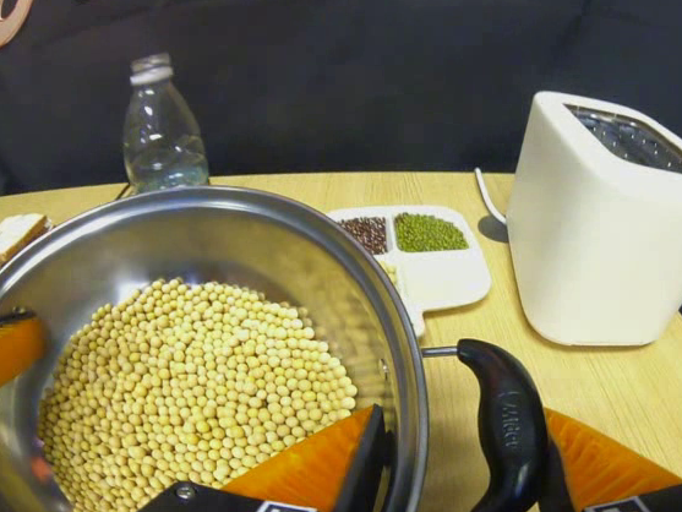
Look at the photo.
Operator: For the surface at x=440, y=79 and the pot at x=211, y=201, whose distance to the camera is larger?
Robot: Of the surface at x=440, y=79 and the pot at x=211, y=201, the one farther from the camera is the surface at x=440, y=79.
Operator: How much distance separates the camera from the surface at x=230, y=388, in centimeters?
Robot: Measured from the camera, the surface at x=230, y=388 is 19.9 cm away.
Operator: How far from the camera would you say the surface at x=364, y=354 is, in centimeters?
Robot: Looking through the camera, the surface at x=364, y=354 is about 18.6 cm away.
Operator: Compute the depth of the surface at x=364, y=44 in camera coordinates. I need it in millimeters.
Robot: Along the camera's viewing axis, the surface at x=364, y=44 is 531 mm out.
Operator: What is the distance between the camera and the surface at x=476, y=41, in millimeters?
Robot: Looking through the camera, the surface at x=476, y=41 is about 499 mm away.
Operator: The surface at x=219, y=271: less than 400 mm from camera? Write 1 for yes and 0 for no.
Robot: 1
